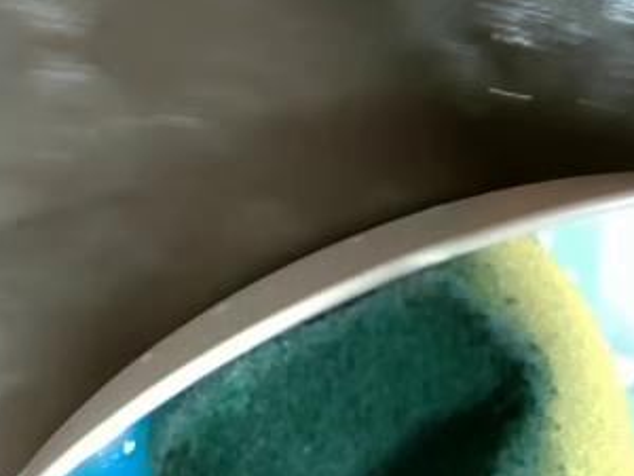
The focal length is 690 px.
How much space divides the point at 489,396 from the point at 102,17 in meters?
0.063

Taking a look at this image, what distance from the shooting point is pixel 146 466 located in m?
0.080

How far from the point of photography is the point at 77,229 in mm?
73

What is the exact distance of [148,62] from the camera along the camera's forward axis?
0.067 m

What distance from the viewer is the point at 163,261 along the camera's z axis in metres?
0.079

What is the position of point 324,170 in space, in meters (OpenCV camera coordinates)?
(0.000, -0.008, 0.080)

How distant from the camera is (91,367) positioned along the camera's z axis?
83 mm

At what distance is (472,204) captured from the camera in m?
0.088

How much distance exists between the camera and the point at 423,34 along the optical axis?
0.076m

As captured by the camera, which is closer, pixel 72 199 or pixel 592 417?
pixel 72 199

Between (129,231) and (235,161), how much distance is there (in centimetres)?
1.4

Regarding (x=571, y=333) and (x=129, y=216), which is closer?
(x=129, y=216)

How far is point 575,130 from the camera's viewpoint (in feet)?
0.283

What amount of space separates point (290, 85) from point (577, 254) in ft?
0.156

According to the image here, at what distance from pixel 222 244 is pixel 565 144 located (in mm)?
42

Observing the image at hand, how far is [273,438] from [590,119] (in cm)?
5.3

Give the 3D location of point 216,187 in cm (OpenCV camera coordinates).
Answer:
(-1.1, -0.6, 7.6)

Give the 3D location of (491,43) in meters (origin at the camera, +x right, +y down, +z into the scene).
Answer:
(0.018, -0.021, 0.078)

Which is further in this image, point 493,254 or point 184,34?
point 493,254

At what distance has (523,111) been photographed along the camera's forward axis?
0.273 ft
